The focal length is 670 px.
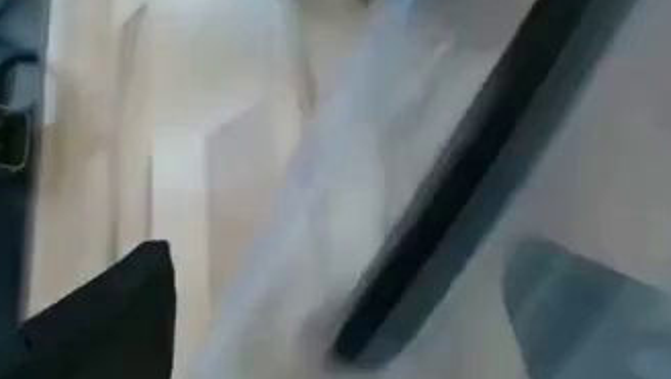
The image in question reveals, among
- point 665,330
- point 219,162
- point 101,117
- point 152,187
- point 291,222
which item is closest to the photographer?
point 665,330

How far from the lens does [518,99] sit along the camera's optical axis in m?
0.186

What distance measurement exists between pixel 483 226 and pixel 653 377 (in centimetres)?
11.2

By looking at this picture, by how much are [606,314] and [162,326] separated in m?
0.058

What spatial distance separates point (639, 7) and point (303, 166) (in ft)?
0.388

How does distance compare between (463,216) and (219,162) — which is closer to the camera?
(463,216)

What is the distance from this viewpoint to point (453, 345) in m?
0.185

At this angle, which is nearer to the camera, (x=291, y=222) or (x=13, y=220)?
(x=291, y=222)

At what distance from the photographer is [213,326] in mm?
256

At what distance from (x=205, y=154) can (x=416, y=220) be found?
0.118m

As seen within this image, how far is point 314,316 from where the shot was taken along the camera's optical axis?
0.729ft

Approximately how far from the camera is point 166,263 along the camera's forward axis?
0.096 metres

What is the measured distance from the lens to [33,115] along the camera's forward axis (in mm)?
430

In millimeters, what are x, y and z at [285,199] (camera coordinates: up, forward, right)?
(-4, 243, -19)

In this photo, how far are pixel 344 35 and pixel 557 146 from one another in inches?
3.67

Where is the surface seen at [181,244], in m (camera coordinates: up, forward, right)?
(-0.024, 0.283, -0.066)

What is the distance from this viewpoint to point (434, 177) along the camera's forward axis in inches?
7.90

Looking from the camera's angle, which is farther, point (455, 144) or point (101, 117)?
point (101, 117)

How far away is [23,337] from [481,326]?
0.133 m

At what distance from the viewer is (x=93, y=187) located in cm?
35.0

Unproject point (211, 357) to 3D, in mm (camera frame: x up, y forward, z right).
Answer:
(-64, 254, -47)

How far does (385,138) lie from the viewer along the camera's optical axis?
21.6 cm

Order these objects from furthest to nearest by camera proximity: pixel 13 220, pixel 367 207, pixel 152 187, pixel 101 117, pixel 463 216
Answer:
pixel 13 220 → pixel 101 117 → pixel 152 187 → pixel 367 207 → pixel 463 216
